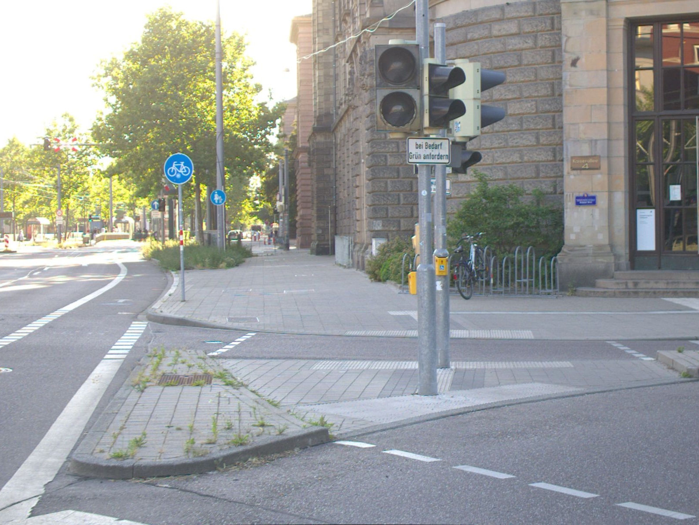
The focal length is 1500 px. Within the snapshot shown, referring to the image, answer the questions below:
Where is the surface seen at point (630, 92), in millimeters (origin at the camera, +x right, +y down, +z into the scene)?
(5626, -3376, 29953)

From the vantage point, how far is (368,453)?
10021 mm

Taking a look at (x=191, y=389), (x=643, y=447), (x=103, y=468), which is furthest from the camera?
(x=191, y=389)

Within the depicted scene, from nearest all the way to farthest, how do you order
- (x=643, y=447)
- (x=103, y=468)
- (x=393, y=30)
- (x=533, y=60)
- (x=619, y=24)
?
(x=103, y=468) → (x=643, y=447) → (x=619, y=24) → (x=533, y=60) → (x=393, y=30)

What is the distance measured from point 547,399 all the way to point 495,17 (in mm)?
21000

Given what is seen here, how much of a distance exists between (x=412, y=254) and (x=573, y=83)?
5061 millimetres

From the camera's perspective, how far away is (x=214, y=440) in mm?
9848

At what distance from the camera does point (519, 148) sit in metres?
32.6

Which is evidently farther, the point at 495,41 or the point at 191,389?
the point at 495,41

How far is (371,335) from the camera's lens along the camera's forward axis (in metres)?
22.0

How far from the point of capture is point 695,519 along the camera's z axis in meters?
8.05

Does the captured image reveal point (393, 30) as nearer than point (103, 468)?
No

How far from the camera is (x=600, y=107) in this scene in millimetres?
30000

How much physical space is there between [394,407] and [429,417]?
0.64 meters

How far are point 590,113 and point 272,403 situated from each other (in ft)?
61.2

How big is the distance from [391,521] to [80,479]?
2.08 metres

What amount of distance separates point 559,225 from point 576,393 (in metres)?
18.7

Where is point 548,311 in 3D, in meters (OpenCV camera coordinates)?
(3.51, 0.86, 26.45)

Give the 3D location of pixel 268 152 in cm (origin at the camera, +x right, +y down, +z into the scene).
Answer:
(-404, -542, 7418)

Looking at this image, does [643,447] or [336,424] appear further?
[336,424]

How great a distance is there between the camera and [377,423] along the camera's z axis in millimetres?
11526

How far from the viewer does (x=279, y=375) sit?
15.2 m

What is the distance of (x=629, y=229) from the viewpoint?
30047 mm
